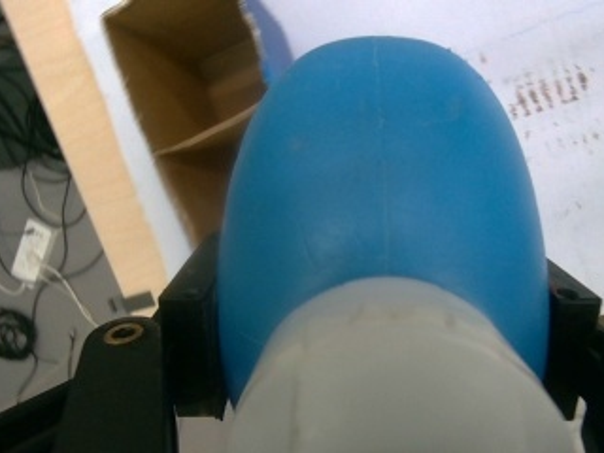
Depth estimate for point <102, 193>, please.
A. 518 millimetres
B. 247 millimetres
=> A. 518 millimetres
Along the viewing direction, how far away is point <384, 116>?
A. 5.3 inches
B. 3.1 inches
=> B. 3.1 inches
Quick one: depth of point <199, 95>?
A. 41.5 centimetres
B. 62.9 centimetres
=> A. 41.5 centimetres
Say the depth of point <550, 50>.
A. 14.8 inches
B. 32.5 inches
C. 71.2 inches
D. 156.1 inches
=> A. 14.8 inches
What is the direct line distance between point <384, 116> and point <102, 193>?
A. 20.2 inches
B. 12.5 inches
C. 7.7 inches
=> A. 20.2 inches
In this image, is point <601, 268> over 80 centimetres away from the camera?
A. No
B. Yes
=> A. No
